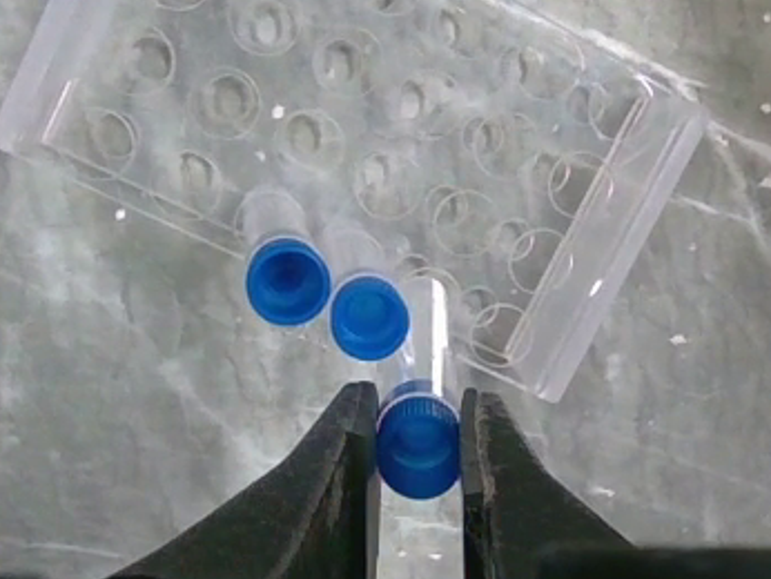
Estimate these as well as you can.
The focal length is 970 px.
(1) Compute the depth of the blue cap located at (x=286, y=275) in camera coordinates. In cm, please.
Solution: 15.3 centimeters, roughly.
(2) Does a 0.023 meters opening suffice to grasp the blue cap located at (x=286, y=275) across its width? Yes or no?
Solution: yes
